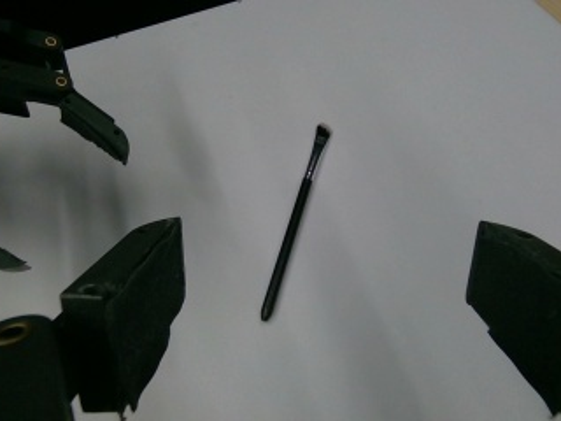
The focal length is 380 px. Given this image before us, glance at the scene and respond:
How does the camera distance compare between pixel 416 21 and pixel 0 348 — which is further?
pixel 416 21

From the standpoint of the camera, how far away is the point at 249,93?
325 millimetres

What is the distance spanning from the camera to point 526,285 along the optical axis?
0.076 metres

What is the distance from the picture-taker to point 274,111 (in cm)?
31.4

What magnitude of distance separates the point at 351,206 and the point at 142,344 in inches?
8.28

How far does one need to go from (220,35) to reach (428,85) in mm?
196

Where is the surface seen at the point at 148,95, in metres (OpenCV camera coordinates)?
(-0.115, -0.100, 0.334)

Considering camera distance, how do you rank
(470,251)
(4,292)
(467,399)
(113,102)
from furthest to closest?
1. (113,102)
2. (4,292)
3. (470,251)
4. (467,399)

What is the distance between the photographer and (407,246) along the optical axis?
249 mm

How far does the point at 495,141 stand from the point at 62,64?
0.950 ft

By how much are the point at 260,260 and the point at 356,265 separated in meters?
0.064

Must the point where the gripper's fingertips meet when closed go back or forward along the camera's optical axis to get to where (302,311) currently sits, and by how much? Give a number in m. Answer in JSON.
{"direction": "forward", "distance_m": 0.125}

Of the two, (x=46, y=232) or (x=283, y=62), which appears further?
(x=283, y=62)

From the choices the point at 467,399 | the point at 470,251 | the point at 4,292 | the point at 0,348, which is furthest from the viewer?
the point at 4,292

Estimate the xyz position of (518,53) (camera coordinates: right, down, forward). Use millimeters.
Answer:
(202, -134, 317)

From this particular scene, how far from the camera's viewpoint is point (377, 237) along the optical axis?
0.835ft

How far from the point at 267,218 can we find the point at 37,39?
0.167m

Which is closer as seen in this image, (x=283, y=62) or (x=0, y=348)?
(x=0, y=348)

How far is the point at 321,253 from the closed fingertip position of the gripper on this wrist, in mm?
144

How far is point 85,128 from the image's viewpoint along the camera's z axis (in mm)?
203

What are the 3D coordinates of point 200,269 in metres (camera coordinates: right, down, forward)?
(-0.053, 0.039, 0.257)

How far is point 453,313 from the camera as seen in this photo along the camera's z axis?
0.227 metres

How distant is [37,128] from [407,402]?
1.153ft

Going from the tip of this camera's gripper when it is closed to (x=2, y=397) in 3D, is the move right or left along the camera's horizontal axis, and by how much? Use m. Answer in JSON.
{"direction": "left", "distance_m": 0.046}

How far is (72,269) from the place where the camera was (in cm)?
26.7

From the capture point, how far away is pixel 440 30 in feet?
1.109

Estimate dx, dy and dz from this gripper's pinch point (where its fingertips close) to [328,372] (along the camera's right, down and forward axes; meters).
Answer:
(0.017, 0.087, 0.107)
